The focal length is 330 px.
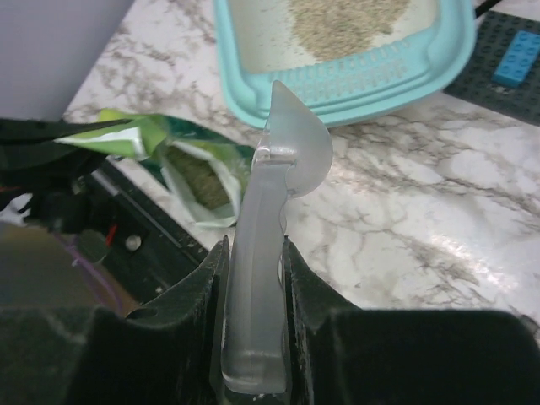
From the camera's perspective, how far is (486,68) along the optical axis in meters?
0.449

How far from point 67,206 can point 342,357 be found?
57.3 cm

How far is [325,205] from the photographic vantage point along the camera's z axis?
50.7cm

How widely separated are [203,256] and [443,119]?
42.8 cm

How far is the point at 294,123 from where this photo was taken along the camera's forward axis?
0.193m

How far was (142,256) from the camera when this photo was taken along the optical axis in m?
0.599

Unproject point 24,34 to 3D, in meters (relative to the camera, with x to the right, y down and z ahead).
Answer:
(-0.458, -0.314, 0.604)

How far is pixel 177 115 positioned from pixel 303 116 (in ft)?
1.561

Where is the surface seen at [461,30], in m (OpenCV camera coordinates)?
(0.215, -0.197, 0.372)

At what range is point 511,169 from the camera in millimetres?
433

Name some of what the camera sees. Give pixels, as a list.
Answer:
- clear scoop (291, 152)

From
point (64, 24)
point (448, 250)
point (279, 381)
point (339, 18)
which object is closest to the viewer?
point (279, 381)

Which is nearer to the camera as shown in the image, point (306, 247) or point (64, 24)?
point (306, 247)

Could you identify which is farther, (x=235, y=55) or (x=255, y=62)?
(x=255, y=62)

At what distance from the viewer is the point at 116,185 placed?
2.108 ft

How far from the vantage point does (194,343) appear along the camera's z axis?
0.232ft

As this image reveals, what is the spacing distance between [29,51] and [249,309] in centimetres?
75.9

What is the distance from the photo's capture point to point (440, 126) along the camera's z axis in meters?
0.468
